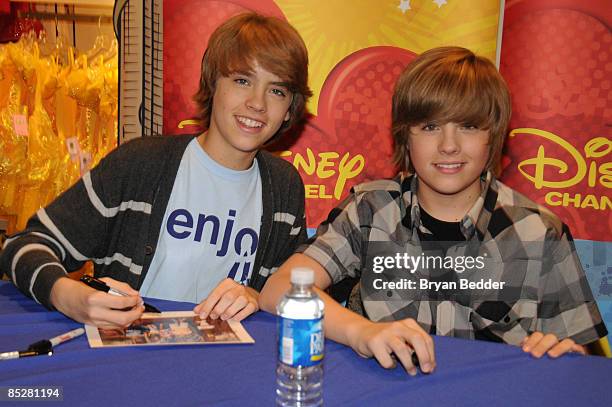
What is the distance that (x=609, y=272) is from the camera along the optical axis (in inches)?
102

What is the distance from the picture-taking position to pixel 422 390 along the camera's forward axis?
106 centimetres

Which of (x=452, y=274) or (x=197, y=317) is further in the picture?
(x=452, y=274)

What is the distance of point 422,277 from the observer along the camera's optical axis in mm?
1701

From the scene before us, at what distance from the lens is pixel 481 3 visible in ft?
8.39

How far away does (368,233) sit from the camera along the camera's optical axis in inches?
68.9

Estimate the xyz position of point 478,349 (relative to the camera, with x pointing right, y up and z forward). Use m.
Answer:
(0.36, -0.30, 1.27)

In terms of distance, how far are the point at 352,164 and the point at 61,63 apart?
4.92 feet

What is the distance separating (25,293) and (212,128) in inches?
33.1

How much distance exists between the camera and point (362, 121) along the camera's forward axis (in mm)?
2688

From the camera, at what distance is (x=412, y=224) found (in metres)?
1.74

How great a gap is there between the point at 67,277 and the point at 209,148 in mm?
774

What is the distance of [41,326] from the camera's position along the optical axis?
1.30m

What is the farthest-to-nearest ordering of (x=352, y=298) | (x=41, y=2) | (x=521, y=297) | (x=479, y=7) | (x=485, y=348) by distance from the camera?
(x=41, y=2)
(x=479, y=7)
(x=352, y=298)
(x=521, y=297)
(x=485, y=348)

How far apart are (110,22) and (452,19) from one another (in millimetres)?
1714

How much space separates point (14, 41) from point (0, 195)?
78 cm

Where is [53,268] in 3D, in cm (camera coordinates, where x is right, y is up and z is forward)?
(-60, -15, 146)

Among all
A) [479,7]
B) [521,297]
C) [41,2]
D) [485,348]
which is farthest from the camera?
[41,2]

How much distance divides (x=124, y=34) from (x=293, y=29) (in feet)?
3.33

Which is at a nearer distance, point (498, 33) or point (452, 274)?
point (452, 274)

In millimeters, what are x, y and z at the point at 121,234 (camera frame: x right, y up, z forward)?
(-575, -97, 1912)

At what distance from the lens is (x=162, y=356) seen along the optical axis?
1.14 m

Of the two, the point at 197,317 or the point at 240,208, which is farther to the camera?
the point at 240,208
